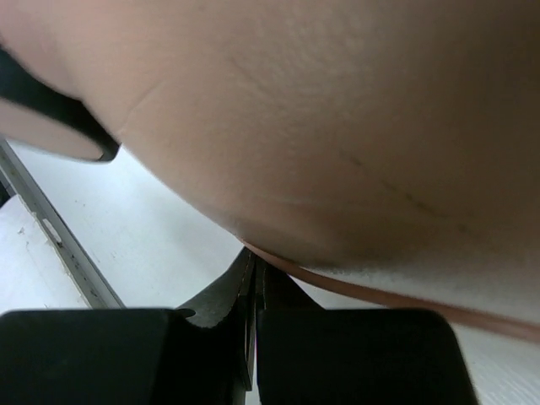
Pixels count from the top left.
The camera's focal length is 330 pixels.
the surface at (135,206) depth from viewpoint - 29.6 centimetres
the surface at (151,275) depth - 27.1 centimetres
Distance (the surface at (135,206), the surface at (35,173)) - 14.9 centimetres
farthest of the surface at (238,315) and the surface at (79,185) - the surface at (79,185)
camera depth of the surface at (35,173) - 35.3 centimetres
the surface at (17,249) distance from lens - 33.0 centimetres
